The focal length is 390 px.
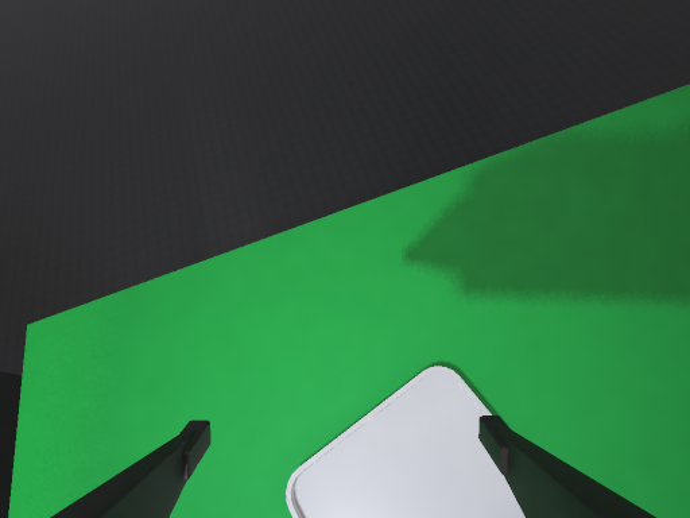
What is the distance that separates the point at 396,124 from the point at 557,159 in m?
1.385

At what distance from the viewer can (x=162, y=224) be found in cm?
172.1

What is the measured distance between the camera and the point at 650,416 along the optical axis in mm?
319

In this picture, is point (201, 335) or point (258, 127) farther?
point (258, 127)

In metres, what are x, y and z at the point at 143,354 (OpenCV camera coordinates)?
(-0.217, 0.102, 0.423)

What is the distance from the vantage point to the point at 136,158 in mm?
1937

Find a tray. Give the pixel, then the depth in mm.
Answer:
(407, 460), 333 mm

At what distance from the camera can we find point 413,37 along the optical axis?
1977 millimetres

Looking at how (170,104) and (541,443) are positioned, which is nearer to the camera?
(541,443)

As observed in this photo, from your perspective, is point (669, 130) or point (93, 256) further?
point (93, 256)

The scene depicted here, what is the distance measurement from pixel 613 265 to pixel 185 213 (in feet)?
5.465

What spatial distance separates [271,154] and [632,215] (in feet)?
5.211

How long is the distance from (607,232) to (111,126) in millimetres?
2358

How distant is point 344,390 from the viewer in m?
0.370

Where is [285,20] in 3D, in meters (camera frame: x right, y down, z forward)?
(-0.340, -1.347, 2.227)

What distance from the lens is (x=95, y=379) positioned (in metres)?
0.420

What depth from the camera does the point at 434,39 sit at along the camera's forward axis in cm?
194.1

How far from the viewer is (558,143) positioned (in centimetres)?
45.0
